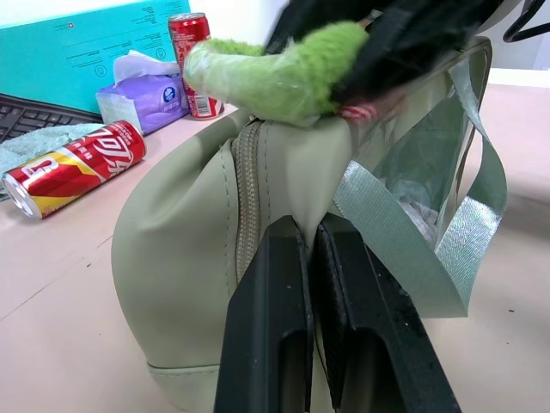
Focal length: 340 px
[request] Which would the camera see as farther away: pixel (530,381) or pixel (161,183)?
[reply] Pixel (530,381) sits farther back.
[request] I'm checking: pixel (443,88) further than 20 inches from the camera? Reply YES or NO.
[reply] NO
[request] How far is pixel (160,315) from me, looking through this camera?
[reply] 4.7 inches or so.
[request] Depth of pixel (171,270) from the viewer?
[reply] I'd say 4.4 inches.
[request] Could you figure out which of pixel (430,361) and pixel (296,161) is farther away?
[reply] Probably pixel (296,161).
